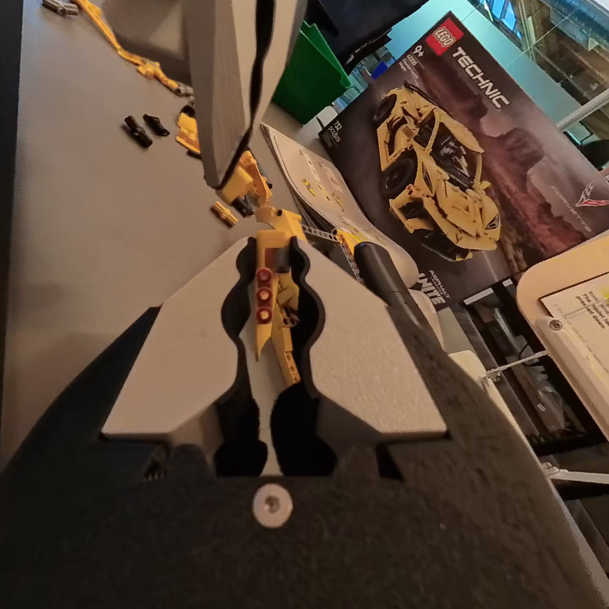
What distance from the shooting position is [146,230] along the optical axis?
8.10 inches

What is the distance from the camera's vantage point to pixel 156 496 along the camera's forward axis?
0.169 feet

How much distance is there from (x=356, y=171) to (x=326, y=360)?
0.558 m

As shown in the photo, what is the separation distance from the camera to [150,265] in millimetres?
196

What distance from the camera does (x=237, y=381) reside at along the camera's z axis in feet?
0.243

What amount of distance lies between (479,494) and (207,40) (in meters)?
0.134

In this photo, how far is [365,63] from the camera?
4.199 m

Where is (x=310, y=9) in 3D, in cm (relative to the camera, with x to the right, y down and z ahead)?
(1.5, -88.2, 91.9)

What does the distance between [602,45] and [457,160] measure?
15.005 feet

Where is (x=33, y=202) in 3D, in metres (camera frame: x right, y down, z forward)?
(-0.142, -0.054, 0.158)

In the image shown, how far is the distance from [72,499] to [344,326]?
0.215 feet

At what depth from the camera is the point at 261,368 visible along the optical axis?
226 millimetres

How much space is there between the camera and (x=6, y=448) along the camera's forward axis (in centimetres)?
11.4

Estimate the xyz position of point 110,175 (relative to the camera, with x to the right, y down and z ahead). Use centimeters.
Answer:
(-12.9, -8.6, 20.3)

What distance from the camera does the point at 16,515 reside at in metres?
0.051

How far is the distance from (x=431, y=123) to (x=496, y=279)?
255 millimetres

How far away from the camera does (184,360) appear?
0.078 metres
